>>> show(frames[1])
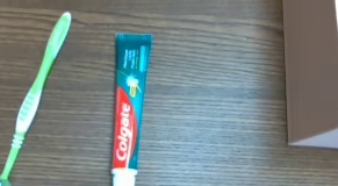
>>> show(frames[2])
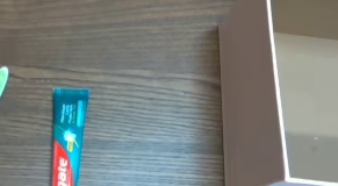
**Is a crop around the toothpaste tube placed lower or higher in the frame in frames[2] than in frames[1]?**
lower

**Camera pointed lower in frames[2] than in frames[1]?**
no

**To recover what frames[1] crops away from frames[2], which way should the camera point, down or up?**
up

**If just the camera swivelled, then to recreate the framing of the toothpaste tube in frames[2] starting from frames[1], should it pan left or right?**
right

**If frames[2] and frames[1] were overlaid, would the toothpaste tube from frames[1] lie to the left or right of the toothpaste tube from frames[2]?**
right

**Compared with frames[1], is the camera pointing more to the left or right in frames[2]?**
right

